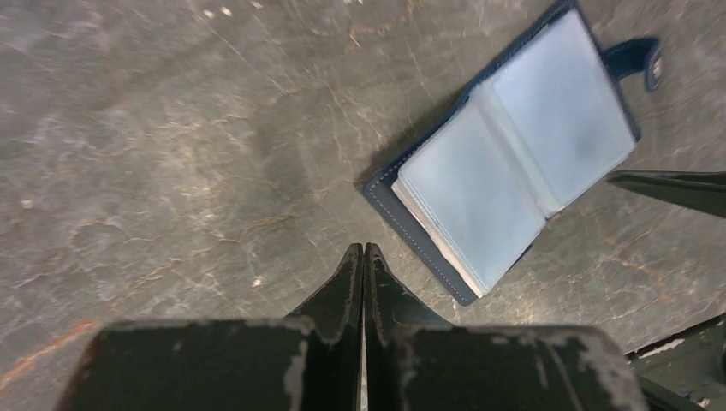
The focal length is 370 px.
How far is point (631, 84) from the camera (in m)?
0.23
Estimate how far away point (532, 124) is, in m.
0.21
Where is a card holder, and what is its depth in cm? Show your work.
Position in the image: (514, 163)
Edge pixels: (413, 250), (629, 39)
Span in pixels = sqrt((629 - 413)^2 + (250 - 39)^2) = 302 px
True span: about 17.0 cm
Distance = focal length * true span / span in pixels = 370 * 17.0 / 302 = 20.8 cm
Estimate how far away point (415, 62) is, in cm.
18.9
